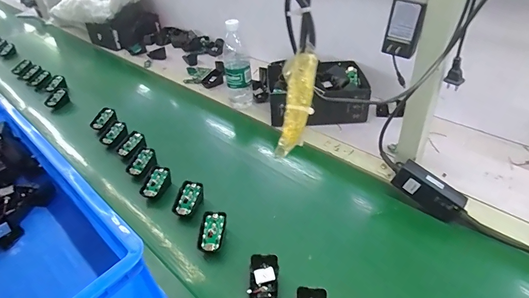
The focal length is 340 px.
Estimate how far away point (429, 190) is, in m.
0.573
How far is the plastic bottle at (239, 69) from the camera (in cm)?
88.8
